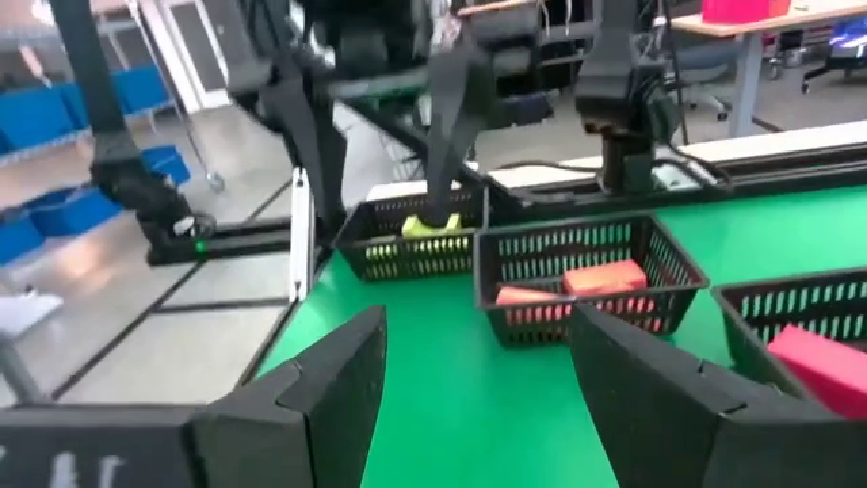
1. Which way — left or right — should the gripper slide to line up with the block at column 588, row 282?
Right.
2. Tell me: left or right, which way does the tray at column 524, row 256 have to move in this photo to be in line with the gripper?
Left.
